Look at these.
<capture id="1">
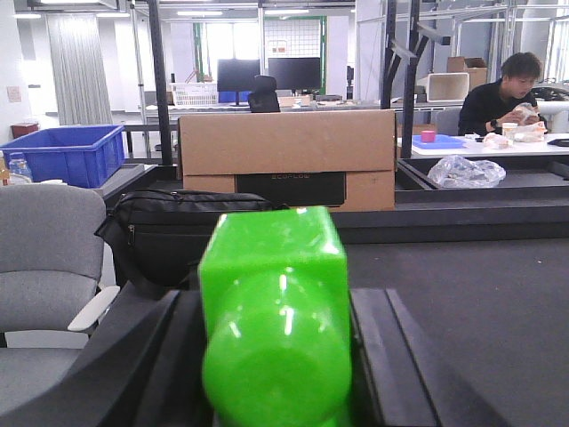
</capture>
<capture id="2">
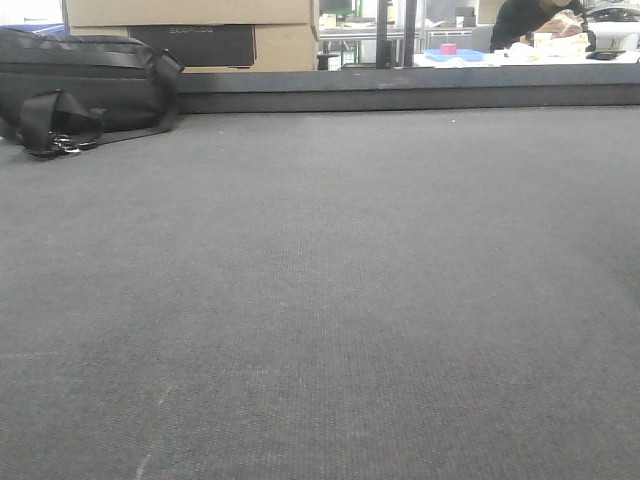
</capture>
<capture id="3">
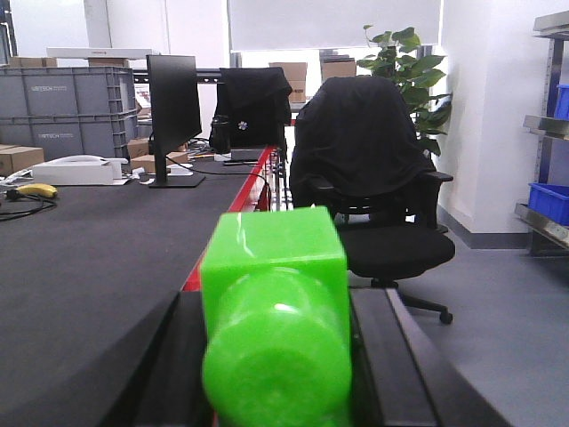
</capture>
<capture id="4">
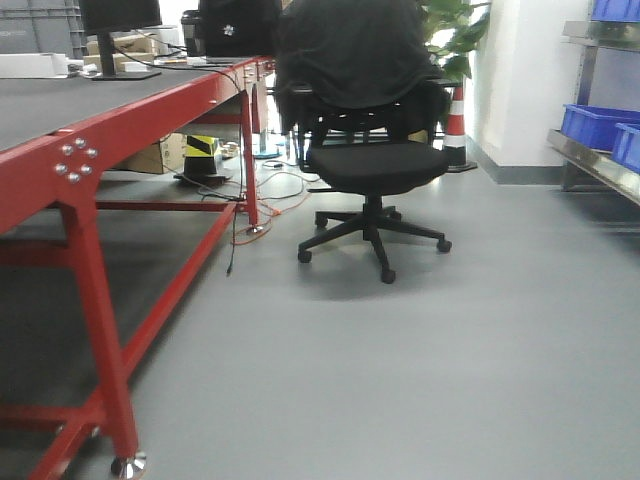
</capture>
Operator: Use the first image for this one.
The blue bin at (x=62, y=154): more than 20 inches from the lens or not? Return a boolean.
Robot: true
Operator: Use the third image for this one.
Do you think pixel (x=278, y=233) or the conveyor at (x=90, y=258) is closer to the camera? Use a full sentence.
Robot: When pixel (x=278, y=233) and the conveyor at (x=90, y=258) are compared by distance to the camera, the closer is pixel (x=278, y=233).
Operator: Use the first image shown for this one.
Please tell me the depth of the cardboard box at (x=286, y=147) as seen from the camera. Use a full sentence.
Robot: The distance from the camera to the cardboard box at (x=286, y=147) is 36.3 inches.
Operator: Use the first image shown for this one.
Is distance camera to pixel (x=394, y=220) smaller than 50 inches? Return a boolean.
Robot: true
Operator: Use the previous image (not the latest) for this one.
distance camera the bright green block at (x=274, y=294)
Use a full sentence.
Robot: The estimated depth of the bright green block at (x=274, y=294) from the camera is 3.3 inches.
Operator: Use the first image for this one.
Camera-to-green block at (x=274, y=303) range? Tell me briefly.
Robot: The green block at (x=274, y=303) sits 3.1 inches from the camera.
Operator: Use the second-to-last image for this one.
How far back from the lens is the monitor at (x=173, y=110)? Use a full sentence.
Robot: The camera sees the monitor at (x=173, y=110) at a depth of 59.5 inches.
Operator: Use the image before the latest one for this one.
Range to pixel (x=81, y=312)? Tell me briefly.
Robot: Pixel (x=81, y=312) has a depth from the camera of 28.2 inches.
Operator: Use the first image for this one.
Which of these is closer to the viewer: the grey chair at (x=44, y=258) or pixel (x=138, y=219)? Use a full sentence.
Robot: Of the two, the grey chair at (x=44, y=258) and pixel (x=138, y=219), the one nearest the camera is pixel (x=138, y=219).
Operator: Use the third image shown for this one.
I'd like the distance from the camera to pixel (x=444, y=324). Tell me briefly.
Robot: Pixel (x=444, y=324) is at a depth of 78.3 inches.
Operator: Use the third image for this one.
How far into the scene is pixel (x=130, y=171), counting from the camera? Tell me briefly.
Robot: The z-distance from the camera to pixel (x=130, y=171) is 70.9 inches.
